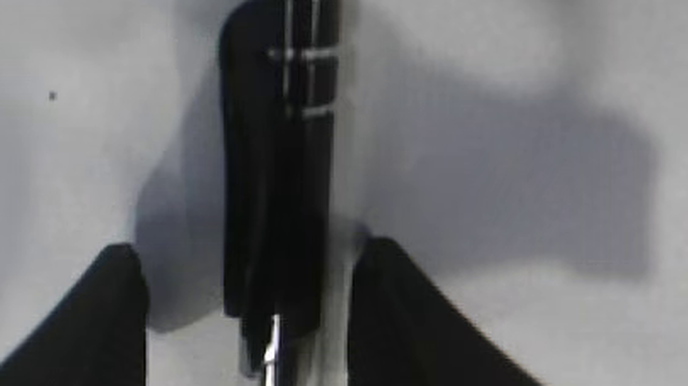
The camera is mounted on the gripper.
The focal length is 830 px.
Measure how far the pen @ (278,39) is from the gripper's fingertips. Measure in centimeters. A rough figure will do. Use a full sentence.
The straight-line distance between the gripper tips and the pen @ (278,39) is 4 centimeters.

